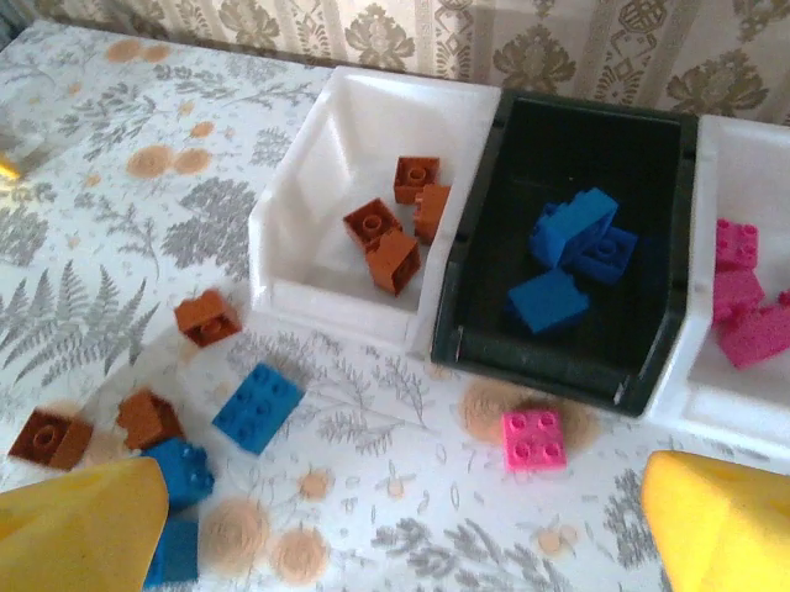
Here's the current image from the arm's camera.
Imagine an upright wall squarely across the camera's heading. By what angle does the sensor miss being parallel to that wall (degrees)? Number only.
62
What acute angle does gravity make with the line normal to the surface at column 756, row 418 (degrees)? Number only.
47
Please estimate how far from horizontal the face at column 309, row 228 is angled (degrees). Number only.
88
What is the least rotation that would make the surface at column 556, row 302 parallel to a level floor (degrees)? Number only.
2
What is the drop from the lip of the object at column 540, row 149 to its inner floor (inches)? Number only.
3.0
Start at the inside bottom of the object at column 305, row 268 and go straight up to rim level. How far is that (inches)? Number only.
2.9
